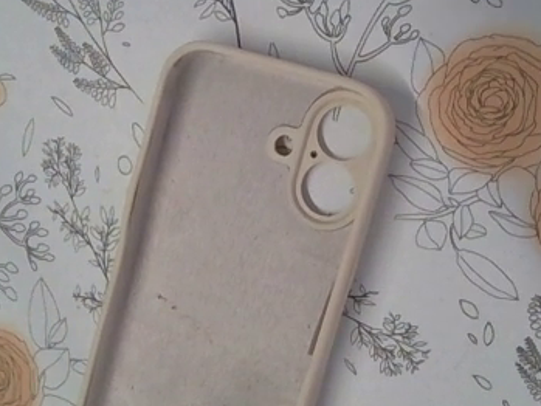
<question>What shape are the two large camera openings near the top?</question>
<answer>Round</answer>
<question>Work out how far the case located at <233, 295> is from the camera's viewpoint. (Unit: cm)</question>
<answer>21.8</answer>
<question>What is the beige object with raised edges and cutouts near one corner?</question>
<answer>A phone case</answer>
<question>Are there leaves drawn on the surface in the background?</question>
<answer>Yes, leaves are drawn on the surface.</answer>
